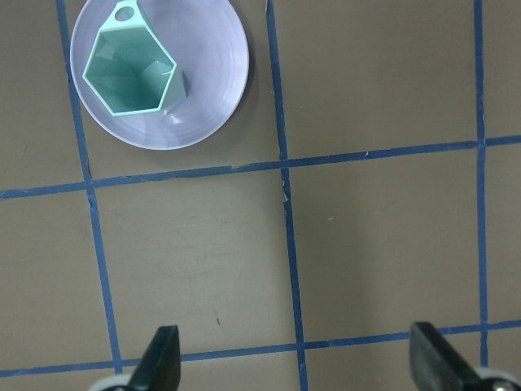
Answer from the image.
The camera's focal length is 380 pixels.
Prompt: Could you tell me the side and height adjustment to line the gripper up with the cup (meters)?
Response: 0.162 m to the left, 0.174 m up.

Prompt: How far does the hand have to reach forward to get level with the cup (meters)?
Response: 0.286 m.

